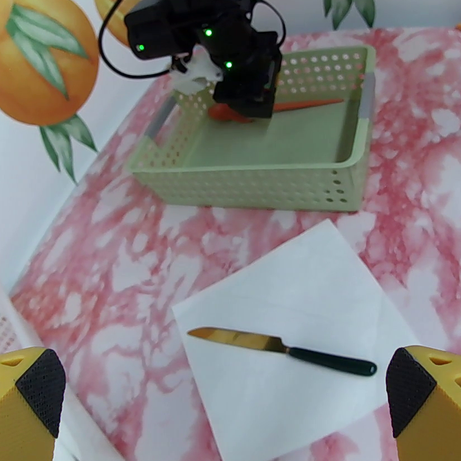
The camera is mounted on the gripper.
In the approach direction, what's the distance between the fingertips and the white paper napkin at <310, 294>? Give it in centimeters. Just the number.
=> 19.7
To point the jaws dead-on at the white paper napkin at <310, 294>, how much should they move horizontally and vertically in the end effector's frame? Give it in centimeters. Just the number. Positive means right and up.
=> (9.7, -16.4)
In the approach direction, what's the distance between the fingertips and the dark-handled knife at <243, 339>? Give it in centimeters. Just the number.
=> 17.6
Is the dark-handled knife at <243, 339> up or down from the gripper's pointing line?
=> down
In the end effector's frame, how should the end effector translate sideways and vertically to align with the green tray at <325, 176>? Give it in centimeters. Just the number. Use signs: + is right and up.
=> (11.2, -6.6)
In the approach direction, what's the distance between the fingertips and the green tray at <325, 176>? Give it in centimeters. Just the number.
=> 25.0
